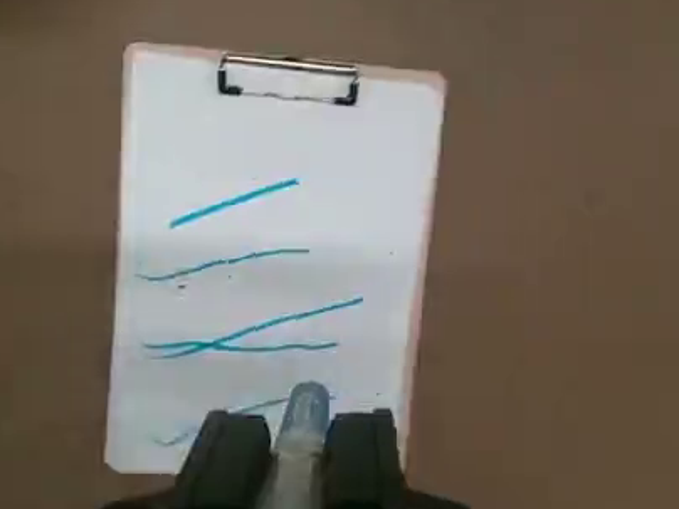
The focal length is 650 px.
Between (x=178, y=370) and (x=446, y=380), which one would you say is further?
(x=446, y=380)

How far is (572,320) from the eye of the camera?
0.511 meters

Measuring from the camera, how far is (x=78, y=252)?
450 millimetres

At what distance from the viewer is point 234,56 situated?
435 mm

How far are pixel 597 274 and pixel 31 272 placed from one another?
41.8cm

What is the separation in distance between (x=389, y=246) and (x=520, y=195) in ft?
0.349

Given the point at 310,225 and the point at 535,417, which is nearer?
the point at 310,225

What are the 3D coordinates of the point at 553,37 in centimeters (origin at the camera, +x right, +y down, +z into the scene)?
(15.6, -15.8, 46.6)

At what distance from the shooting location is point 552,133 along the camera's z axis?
1.573ft

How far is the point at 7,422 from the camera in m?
0.466

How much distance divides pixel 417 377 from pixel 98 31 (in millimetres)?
335

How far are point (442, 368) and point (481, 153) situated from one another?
166mm

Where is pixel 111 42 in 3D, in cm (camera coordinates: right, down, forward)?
(-15.1, -14.1, 42.7)

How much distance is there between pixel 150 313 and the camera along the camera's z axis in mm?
464

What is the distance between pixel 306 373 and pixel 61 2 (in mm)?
306

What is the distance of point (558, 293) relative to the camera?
1.656 ft

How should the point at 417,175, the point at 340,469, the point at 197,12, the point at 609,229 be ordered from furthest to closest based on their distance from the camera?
1. the point at 609,229
2. the point at 417,175
3. the point at 197,12
4. the point at 340,469

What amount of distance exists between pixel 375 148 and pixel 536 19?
150 mm

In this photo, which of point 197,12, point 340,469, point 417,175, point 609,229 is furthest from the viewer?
point 609,229

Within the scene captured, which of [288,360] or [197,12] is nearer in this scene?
[197,12]

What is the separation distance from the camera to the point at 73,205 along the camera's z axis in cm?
44.3

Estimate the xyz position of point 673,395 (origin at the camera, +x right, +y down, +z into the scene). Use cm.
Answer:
(27.6, 11.7, 53.7)

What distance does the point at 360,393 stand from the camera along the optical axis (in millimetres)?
496
